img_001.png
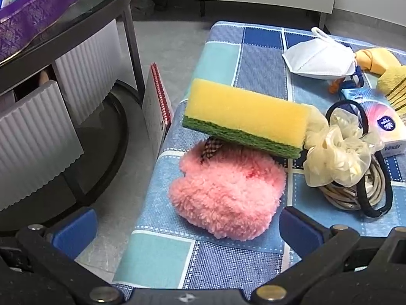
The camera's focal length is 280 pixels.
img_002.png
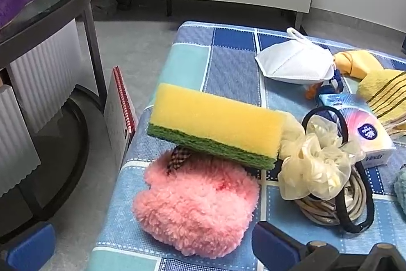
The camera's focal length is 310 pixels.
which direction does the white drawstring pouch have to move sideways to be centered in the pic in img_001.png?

Left.

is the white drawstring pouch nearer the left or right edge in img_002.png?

Right.

